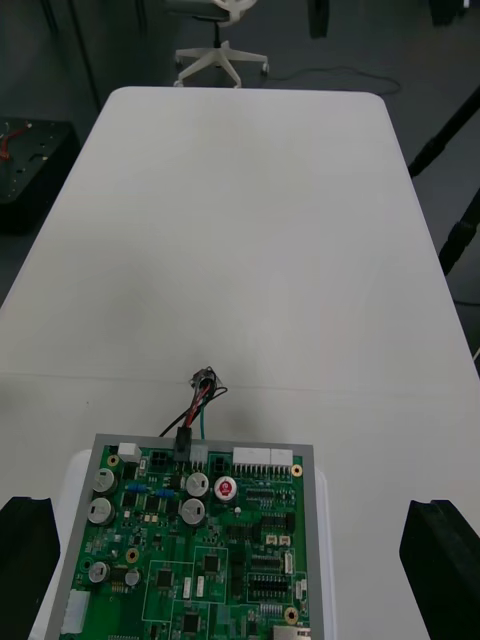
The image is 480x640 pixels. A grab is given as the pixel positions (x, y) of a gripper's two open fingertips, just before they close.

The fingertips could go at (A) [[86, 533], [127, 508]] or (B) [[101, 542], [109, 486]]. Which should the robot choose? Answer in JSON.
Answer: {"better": "A", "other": "blocked"}

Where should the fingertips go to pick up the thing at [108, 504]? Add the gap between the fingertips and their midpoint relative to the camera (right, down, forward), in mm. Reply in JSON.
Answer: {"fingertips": [[78, 518], [129, 509]], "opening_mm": 40, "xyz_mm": [-103, 153, 309]}

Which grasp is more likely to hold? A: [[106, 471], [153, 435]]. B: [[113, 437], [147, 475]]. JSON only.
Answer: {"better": "B", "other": "blocked"}

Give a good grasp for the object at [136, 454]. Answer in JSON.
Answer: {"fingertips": [[120, 436], [142, 473]]}

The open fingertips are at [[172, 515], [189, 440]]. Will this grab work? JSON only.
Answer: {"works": false, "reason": "slips"}

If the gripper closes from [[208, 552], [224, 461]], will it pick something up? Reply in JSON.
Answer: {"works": false, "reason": "slips"}

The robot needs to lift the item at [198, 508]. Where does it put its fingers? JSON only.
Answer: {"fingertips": [[185, 547], [206, 457]]}

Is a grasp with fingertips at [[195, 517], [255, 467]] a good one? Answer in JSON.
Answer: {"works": false, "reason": "blocked"}

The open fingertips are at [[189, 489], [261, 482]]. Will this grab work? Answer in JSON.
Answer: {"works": false, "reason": "blocked"}

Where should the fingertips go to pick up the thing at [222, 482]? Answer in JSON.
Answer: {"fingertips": [[220, 453], [233, 533]]}

